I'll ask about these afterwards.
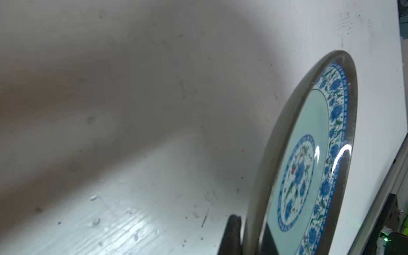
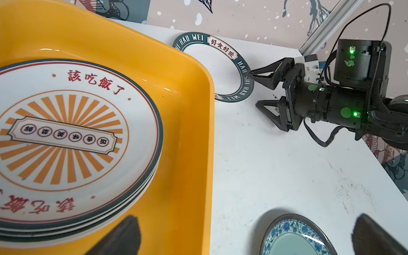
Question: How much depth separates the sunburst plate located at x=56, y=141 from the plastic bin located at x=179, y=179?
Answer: 4.9 centimeters

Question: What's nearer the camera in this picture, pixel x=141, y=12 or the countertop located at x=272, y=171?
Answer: The countertop located at x=272, y=171

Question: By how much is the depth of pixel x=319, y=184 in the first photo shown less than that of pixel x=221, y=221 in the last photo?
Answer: 14.3 centimeters

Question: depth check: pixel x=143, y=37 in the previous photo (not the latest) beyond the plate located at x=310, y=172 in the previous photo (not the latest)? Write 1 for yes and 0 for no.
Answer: 0

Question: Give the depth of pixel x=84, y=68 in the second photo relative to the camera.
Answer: 30.1 centimeters

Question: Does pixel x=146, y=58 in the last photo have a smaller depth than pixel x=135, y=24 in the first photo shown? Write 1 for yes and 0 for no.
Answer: 0

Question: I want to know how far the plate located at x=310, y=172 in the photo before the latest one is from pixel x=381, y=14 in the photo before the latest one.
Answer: 34.8 centimeters

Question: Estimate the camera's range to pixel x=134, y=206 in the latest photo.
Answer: 27.7 centimeters

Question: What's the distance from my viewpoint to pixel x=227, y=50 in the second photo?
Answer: 50.0 centimeters

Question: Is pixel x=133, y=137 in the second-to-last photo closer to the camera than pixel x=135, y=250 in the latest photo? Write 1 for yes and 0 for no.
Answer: 0

